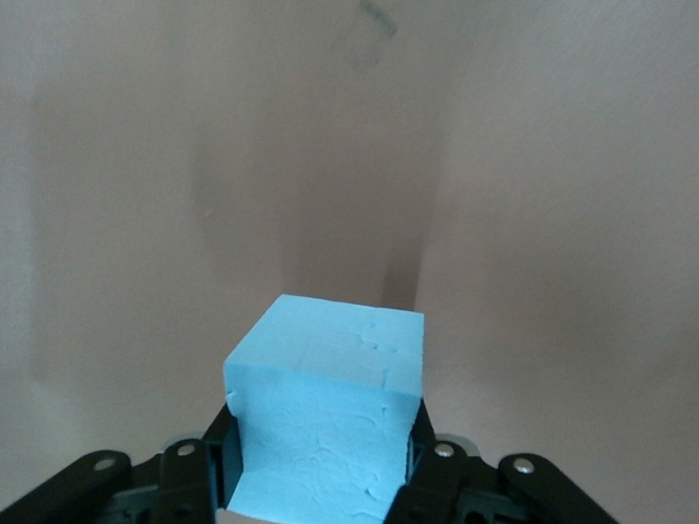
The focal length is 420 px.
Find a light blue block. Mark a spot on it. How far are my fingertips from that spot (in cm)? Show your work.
Where the fingertips would meet: pixel (326, 426), depth ≈ 16.4 cm
Light blue block: pixel (323, 377), depth ≈ 12.7 cm
Ahead = object depth − fingertip depth = 12.7 − 16.4 = -3.7 cm
Right of the fingertips ≈ 0.2 cm
Down from the fingertips ≈ -2.9 cm
Total distance = √(ahead² + right² + down²) = √((-3.7)² + 0.2² + (-2.9)²) = 4.7 cm
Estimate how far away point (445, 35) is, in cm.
17.4
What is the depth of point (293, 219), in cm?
20.5
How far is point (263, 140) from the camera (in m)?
0.199
